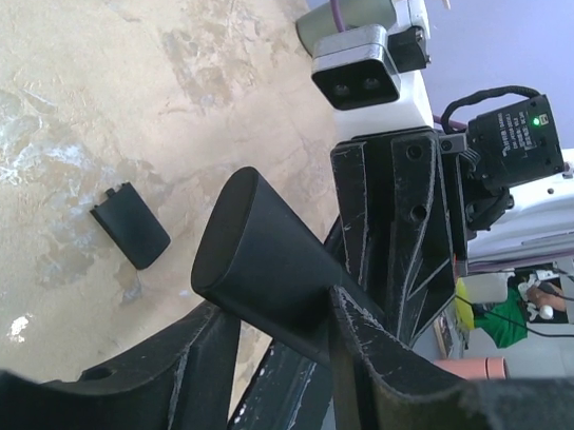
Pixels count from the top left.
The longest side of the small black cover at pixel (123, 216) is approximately 6 cm.
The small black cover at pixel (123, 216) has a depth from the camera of 29 cm.
